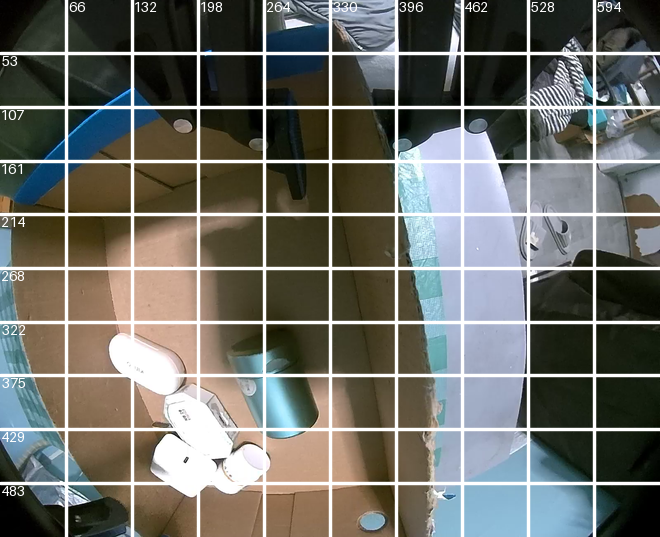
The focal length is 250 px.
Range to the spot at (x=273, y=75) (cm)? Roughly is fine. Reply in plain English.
The spot at (x=273, y=75) is at a depth of 8 cm.
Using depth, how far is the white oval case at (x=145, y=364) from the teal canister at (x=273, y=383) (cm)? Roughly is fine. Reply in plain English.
The distance of the white oval case at (x=145, y=364) from the teal canister at (x=273, y=383) is about 11 cm.
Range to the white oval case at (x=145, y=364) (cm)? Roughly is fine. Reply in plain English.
Seen from the camera, the white oval case at (x=145, y=364) lies at a depth of 14 cm.
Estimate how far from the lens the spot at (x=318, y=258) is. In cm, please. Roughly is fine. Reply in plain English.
The spot at (x=318, y=258) lies at roughly 17 cm from the camera.
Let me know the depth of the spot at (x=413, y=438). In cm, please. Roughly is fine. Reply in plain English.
In camera coordinates, the spot at (x=413, y=438) has a depth of 7 cm.
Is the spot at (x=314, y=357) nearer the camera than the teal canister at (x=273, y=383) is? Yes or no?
no
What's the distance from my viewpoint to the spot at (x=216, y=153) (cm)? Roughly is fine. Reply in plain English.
The picture puts the spot at (x=216, y=153) at a depth of 13 cm.
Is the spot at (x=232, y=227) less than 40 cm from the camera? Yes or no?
yes
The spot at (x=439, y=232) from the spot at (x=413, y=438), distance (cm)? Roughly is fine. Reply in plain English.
The estimated distance from the spot at (x=413, y=438) to the spot at (x=439, y=232) is 14 cm.
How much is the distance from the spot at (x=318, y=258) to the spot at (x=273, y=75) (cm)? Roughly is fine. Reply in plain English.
The Euclidean distance from the spot at (x=318, y=258) to the spot at (x=273, y=75) measures 11 cm.
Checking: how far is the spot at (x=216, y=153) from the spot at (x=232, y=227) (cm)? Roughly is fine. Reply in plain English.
The spot at (x=216, y=153) and the spot at (x=232, y=227) are 5 cm apart.
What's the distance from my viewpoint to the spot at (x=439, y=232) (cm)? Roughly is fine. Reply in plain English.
The spot at (x=439, y=232) sits 17 cm from the camera.
